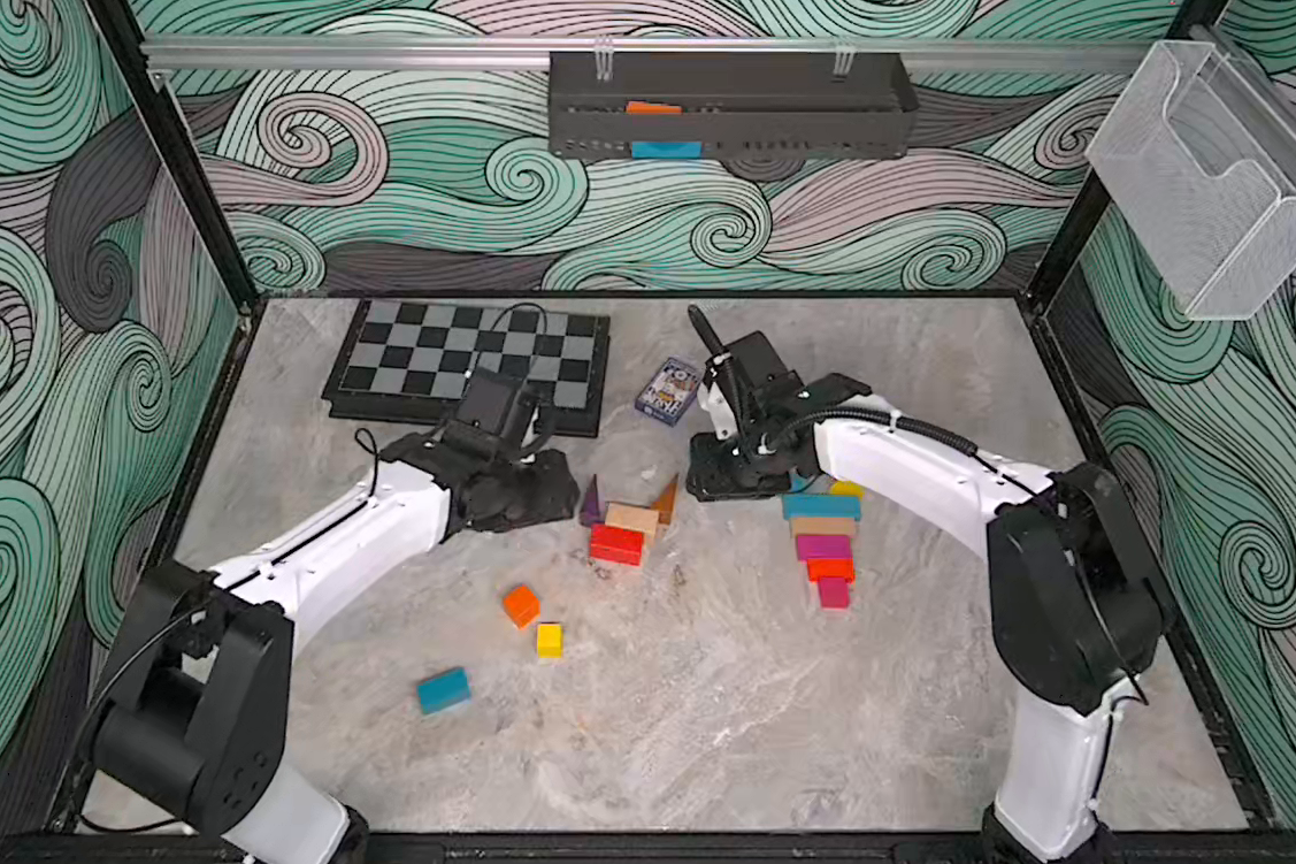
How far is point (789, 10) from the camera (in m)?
0.95
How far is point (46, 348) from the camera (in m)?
0.84
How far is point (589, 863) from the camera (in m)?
0.77
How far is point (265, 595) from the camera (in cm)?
47.5
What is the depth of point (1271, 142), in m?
0.82
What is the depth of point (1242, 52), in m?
0.89
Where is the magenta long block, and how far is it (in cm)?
(810, 545), 97.9 cm
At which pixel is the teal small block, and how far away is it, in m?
(453, 687), 0.857 m
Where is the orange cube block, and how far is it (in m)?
(522, 606), 0.901 m
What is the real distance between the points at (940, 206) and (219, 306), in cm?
103.9
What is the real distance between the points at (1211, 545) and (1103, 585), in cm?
55.2
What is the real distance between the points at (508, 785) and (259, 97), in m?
0.84
